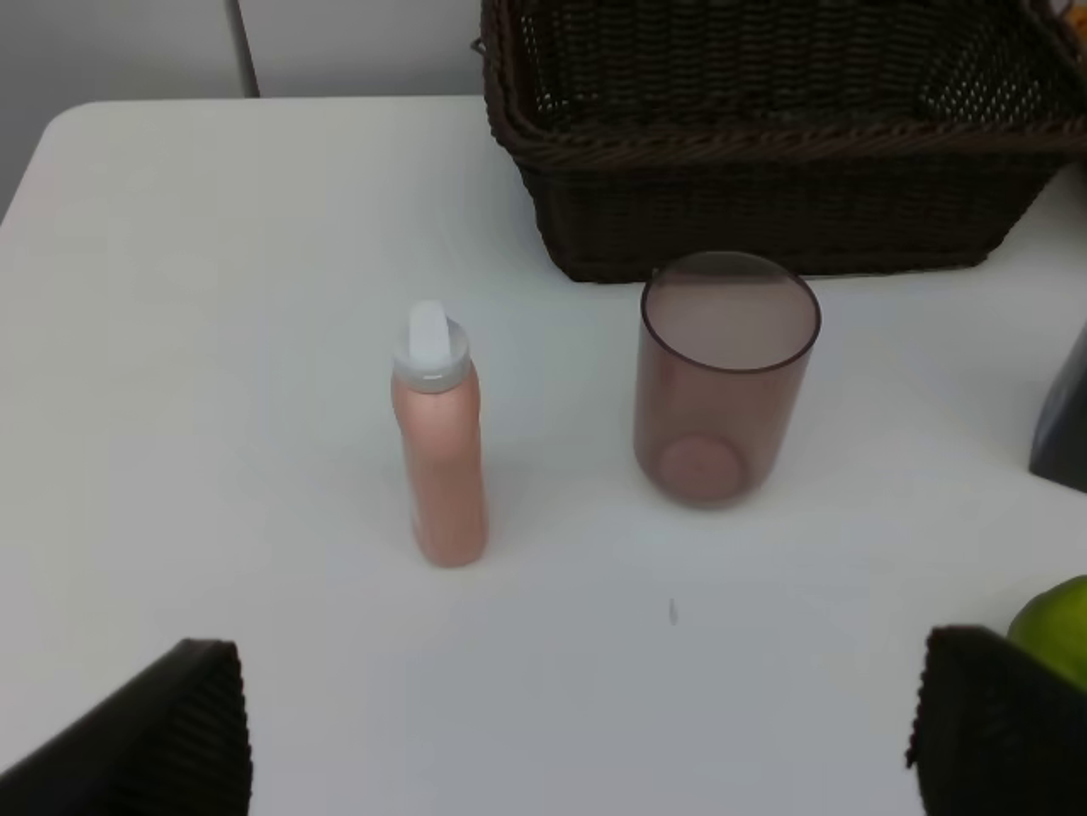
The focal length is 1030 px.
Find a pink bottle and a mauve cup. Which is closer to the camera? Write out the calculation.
Pink bottle: at (435, 383), depth ≈ 37.1 cm
Mauve cup: at (731, 322), depth ≈ 43.9 cm
Depths: 37.1 < 43.9
Closer: pink bottle
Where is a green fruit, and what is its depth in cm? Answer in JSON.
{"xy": [1047, 629], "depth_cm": 36.6}
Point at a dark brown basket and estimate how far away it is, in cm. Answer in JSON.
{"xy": [827, 136], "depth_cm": 46.7}
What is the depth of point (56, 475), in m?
0.47
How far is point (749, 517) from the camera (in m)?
0.46
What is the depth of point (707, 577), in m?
0.44
